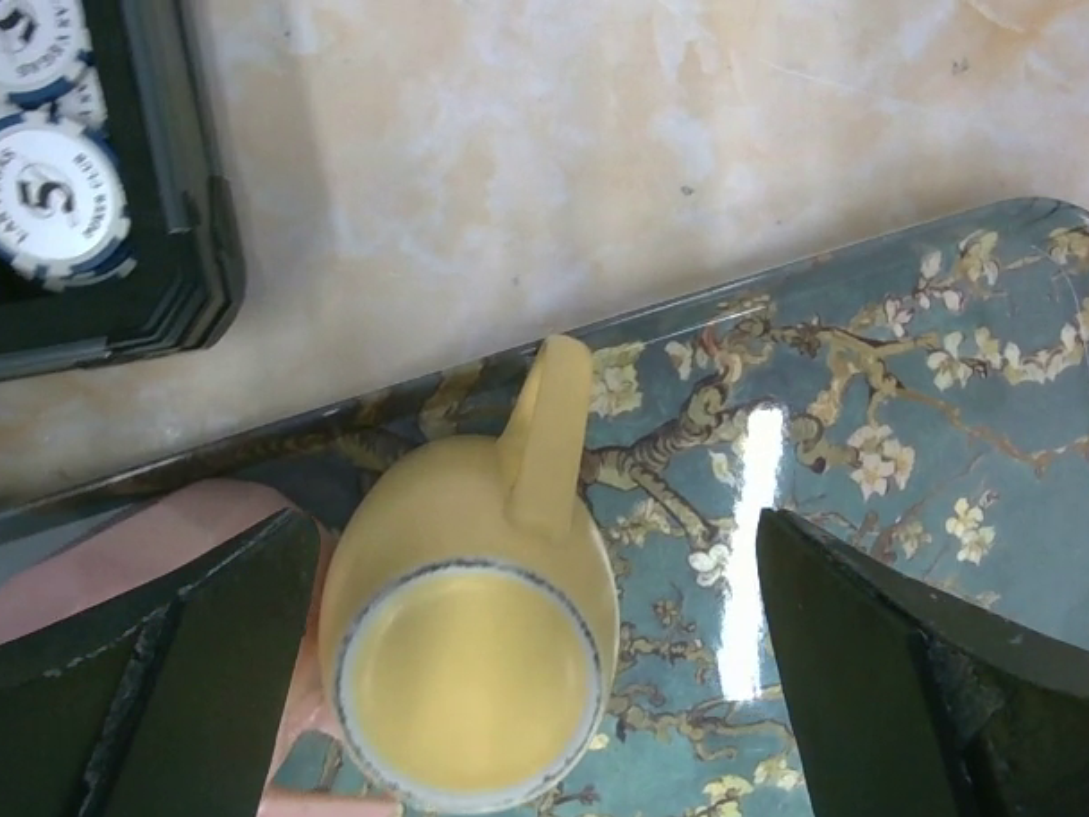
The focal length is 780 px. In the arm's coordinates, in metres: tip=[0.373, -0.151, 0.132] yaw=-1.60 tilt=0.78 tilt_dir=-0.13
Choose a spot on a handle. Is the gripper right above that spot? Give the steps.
Handle: at (545, 430)
Where the gripper would land: (525, 512)
Offset right in the image ≈ 0.007 m
Offset up in the image ≈ 0.015 m
Image right, in the arm's axes = (cos(yaw), sin(yaw)) = (cos(-1.60), sin(-1.60)) = (-0.029, -1.000)
Image up, in the arm's axes = (-sin(yaw), cos(yaw)) = (1.000, -0.029)
Move = offset right × image right + offset up × image up = 0.007 × (-0.029, -1.000) + 0.015 × (1.000, -0.029) = (0.015, -0.007) m
Goal = tip + move = (0.373, -0.151) + (0.015, -0.007) = (0.388, -0.158) m
Distance to move = √(0.015² + (-0.007)²) = 0.017 m
Lined up (within 0.02 m)? 0.017 < 0.02, so yes
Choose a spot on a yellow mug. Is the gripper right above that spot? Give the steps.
Yellow mug: at (471, 627)
Where the gripper would land: (525, 512)
Offset right in the image ≈ -0.011 m
Offset up in the image ≈ -0.021 m
Image right, in the arm's axes = (cos(yaw), sin(yaw)) = (cos(-1.60), sin(-1.60)) = (-0.029, -1.000)
Image up, in the arm's axes = (-sin(yaw), cos(yaw)) = (1.000, -0.029)
Move = offset right × image right + offset up × image up = -0.011 × (-0.029, -1.000) + (-0.021) × (1.000, -0.029) = (-0.021, 0.012) m
Goal = tip + move = (0.373, -0.151) + (-0.021, 0.012) = (0.352, -0.139) m
Distance to move = √((-0.021)² + 0.012²) = 0.024 m
Lined up (within 0.02 m)? 0.024 ≥ 0.02, so no
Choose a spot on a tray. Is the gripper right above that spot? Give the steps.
Tray: at (903, 389)
Where the gripper would land: (525, 512)
Offset right in the image ≈ 0.138 m
Offset up in the image ≈ 0.022 m
Image right, in the arm's axes = (cos(yaw), sin(yaw)) = (cos(-1.60), sin(-1.60)) = (-0.029, -1.000)
Image up, in the arm's axes = (-sin(yaw), cos(yaw)) = (1.000, -0.029)
Move = offset right × image right + offset up × image up = 0.138 × (-0.029, -1.000) + 0.022 × (1.000, -0.029) = (0.018, -0.139) m
Goal = tip + move = (0.373, -0.151) + (0.018, -0.139) = (0.391, -0.290) m
Distance to move = √(0.018² + (-0.139)²) = 0.140 m
Lined up (within 0.02 m)? 0.140 ≥ 0.02, so no
